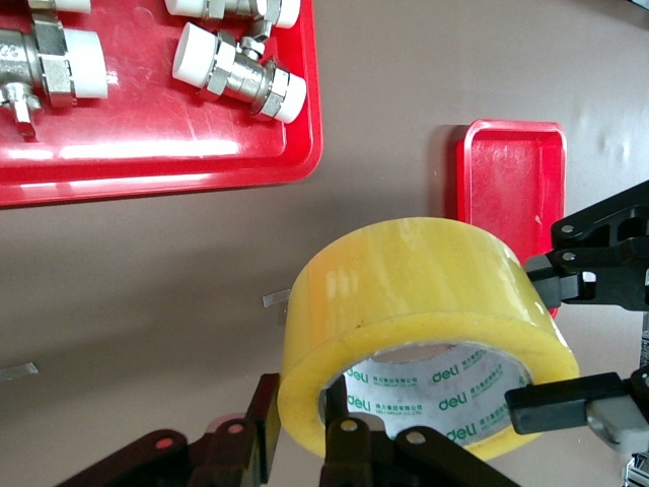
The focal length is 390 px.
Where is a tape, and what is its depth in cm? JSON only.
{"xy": [420, 308], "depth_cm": 12.2}
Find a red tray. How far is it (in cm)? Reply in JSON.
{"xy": [152, 139], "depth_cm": 31.5}
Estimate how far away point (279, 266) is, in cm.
40.1
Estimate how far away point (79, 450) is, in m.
0.31
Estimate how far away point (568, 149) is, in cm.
72.7
